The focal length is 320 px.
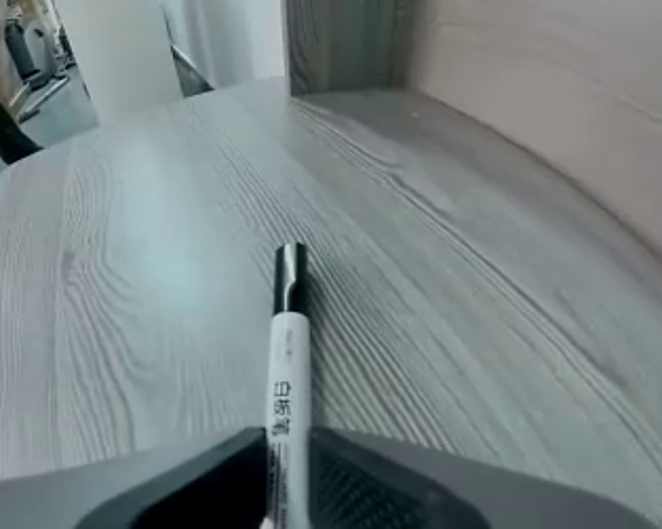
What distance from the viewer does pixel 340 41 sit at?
272 mm

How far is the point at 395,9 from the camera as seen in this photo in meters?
0.261

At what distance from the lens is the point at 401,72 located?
30.1 centimetres

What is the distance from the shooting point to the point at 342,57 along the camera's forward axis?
0.284m

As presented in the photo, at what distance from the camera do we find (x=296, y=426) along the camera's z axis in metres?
0.104

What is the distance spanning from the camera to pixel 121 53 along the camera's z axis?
2.194 feet

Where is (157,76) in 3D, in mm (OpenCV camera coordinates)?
(-479, -541, 763)

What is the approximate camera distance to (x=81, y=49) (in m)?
0.617

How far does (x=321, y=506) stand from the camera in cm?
8.6

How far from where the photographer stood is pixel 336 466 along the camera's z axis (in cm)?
8.2

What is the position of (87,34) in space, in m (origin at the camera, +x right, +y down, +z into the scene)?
(-0.613, -0.613, 0.597)

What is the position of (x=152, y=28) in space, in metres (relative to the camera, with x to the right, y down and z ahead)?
(-0.461, -0.647, 0.680)
